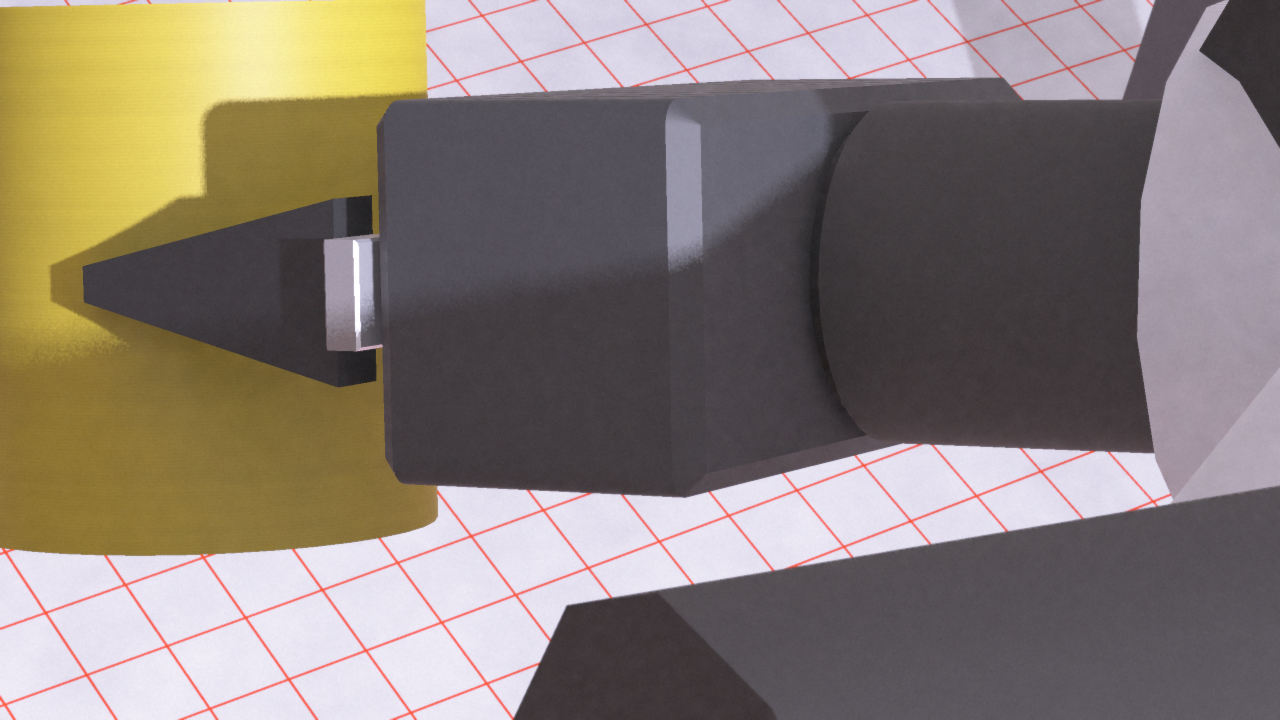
Of point 41,243 and point 783,561, the one with the larger depth is point 783,561.
Compared with point 933,571, the mug located at 159,170 is farther from the lens by 0.3 m.
The distance from the camera to point 467,602 comes out to 2.1 m.
Point 530,35 sits deeper in the scene than point 292,687, by 0.4 m.
Point 529,637 appears at a camera distance of 2.0 m.
The distance from point 783,561 to point 41,243 is 1.5 m.
Measured in 3D, the distance from point 292,687 to the mug located at 159,170 is 1.4 m.
